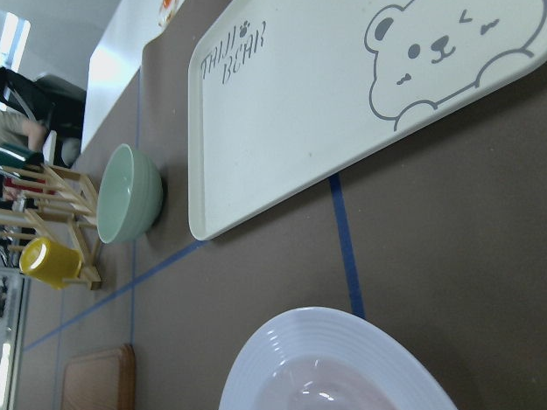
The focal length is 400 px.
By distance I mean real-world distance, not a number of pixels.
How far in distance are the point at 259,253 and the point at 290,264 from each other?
4.4cm

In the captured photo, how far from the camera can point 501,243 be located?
20.9 cm

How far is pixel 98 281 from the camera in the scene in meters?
0.692

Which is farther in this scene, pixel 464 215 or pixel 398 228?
pixel 398 228

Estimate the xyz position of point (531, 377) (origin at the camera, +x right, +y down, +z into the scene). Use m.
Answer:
(0.121, 0.081, 0.188)

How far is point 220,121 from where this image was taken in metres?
0.462

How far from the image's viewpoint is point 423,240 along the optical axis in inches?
9.62

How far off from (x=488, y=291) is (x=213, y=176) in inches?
12.27

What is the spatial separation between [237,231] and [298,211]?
8.7 cm

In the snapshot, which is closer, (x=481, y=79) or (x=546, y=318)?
(x=546, y=318)

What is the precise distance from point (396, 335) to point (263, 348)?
0.309ft

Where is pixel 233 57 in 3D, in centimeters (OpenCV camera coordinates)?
(-4.6, -17.1, 46.7)

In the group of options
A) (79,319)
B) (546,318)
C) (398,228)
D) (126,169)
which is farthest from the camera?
(79,319)

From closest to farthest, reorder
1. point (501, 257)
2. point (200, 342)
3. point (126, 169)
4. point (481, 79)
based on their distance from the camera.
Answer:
point (501, 257)
point (481, 79)
point (200, 342)
point (126, 169)

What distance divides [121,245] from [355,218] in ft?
1.560

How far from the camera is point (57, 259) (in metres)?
0.677

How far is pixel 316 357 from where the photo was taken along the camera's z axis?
0.255 m

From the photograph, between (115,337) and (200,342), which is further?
(115,337)

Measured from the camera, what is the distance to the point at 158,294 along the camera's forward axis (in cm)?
51.0

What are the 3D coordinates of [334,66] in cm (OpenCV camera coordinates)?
(5.0, -11.3, 33.0)

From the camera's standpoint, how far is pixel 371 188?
28.1cm

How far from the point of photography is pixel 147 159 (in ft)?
1.749

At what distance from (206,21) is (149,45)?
0.210 meters
